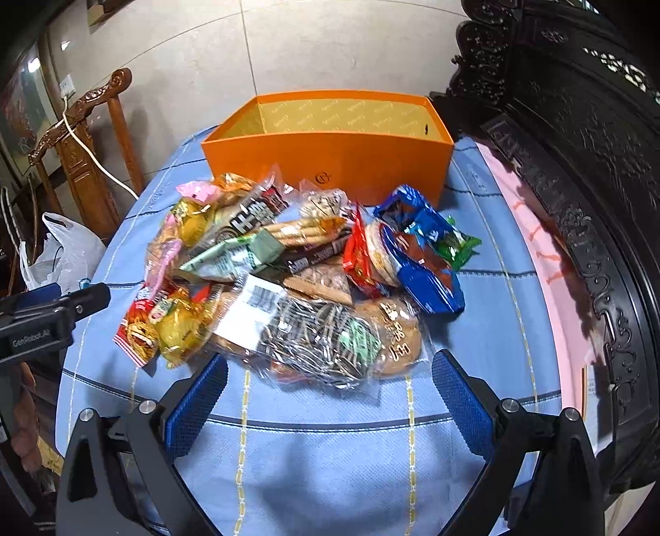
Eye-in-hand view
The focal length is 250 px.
camera-nearest of the point at (147, 200) and the point at (367, 344) = The point at (367, 344).
the point at (504, 244) range from camera = 30cm.
the point at (330, 181) depth estimate = 32cm.
the point at (364, 295) / the point at (367, 344) distance = 7cm.
